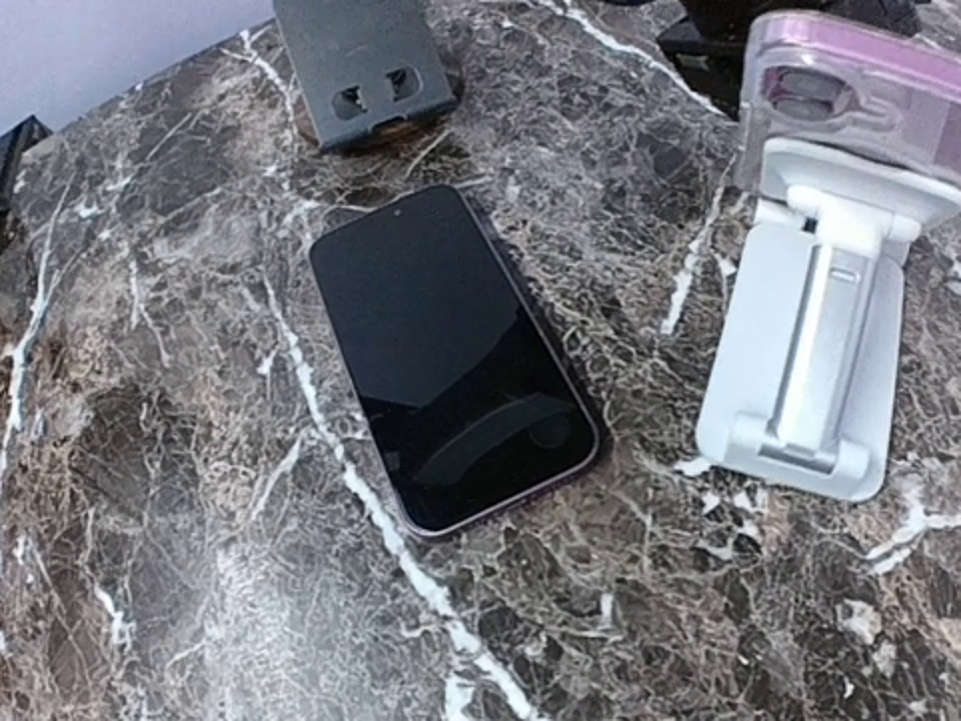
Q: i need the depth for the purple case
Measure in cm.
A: 12 centimeters
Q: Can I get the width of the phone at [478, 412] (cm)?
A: 7 centimeters
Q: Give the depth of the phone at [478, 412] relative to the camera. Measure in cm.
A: 23 centimeters
